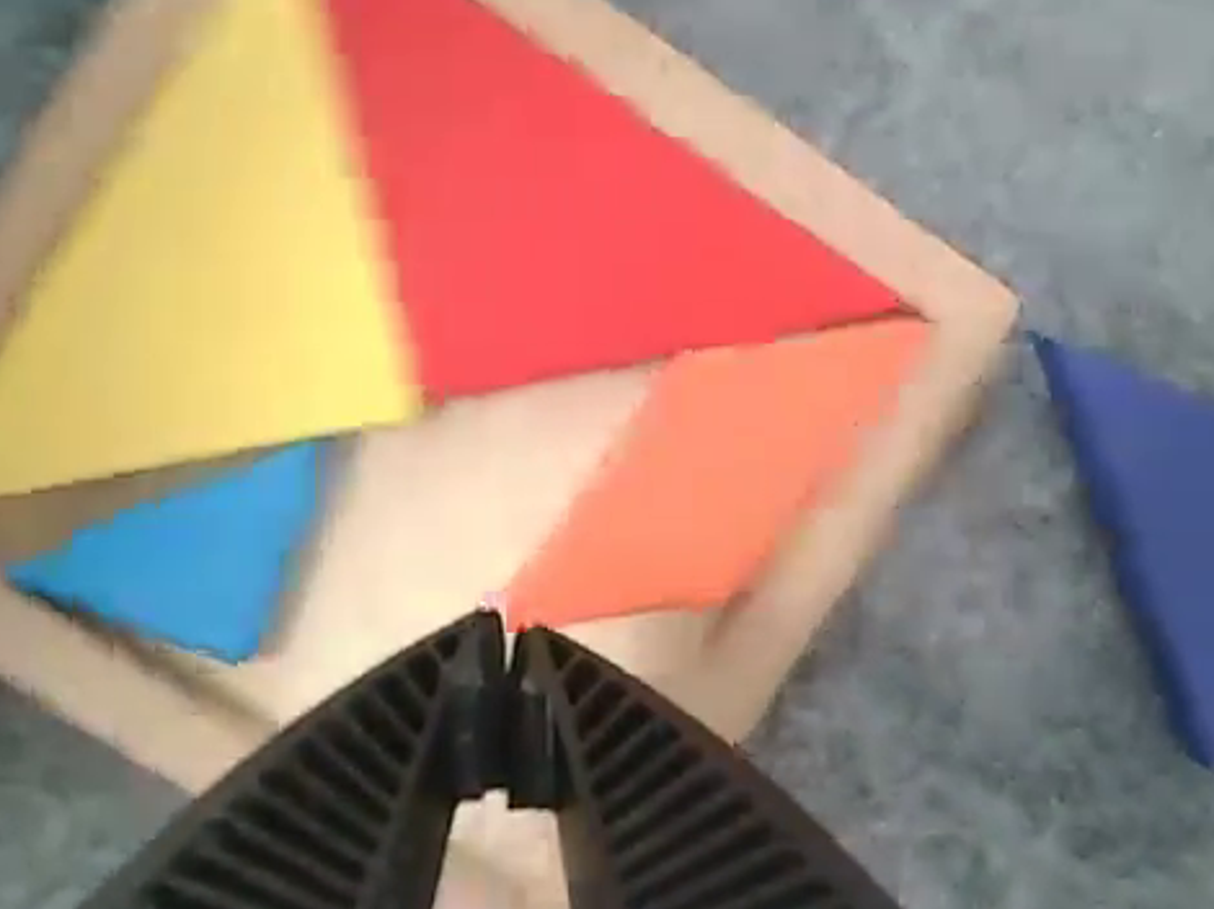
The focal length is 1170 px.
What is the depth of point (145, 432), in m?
0.168
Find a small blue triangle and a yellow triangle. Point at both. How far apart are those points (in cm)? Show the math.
Small blue triangle: pixel (184, 553), depth ≈ 17.0 cm
Yellow triangle: pixel (197, 303), depth ≈ 16.7 cm
Difference in the image plane ≈ 3.6 cm
Depth difference = 17.0 − 16.7 = 0.3 cm
Straight-line distance = √(difference in the image plane² + depth difference²) = √(3.6² + 0.3²) = 3.6 cm
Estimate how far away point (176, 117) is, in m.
0.166
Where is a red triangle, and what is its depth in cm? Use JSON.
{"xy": [569, 210], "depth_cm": 16.8}
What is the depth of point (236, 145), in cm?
16.6
